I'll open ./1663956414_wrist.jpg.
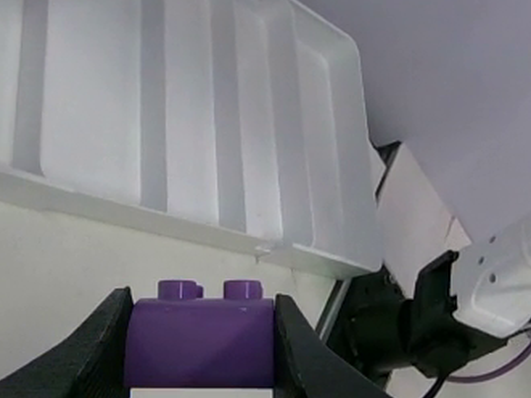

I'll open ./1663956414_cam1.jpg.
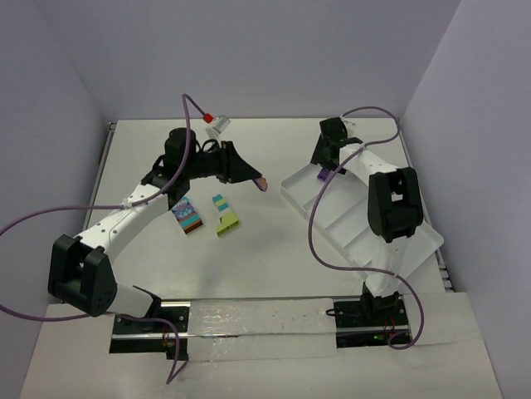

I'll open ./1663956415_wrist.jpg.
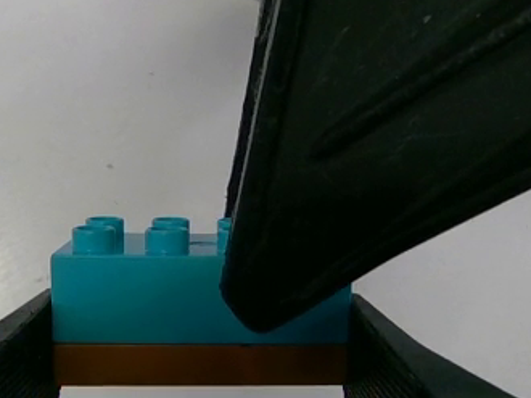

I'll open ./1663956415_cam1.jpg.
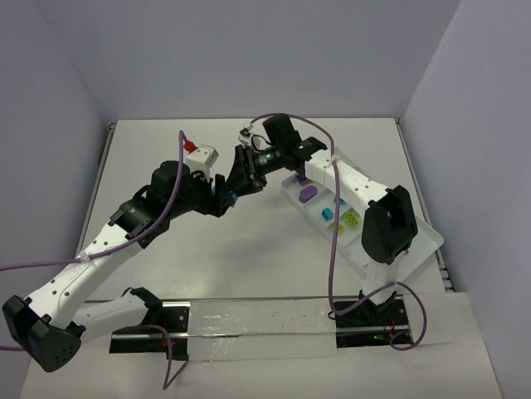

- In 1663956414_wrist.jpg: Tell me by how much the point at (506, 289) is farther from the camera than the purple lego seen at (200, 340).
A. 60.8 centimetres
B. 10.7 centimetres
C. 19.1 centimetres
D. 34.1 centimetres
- D. 34.1 centimetres
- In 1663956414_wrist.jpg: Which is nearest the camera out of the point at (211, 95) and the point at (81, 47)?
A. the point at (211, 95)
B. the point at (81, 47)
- B. the point at (81, 47)
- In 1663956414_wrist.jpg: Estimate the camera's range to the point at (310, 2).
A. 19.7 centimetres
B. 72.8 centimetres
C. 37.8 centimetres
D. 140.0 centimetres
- B. 72.8 centimetres
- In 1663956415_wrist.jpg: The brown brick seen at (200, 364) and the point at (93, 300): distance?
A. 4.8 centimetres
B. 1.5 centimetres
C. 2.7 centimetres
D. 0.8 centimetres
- C. 2.7 centimetres
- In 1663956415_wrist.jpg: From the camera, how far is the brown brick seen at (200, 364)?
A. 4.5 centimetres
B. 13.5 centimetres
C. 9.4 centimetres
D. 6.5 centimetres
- B. 13.5 centimetres
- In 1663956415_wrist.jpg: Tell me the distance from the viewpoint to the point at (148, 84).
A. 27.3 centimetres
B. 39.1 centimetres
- B. 39.1 centimetres
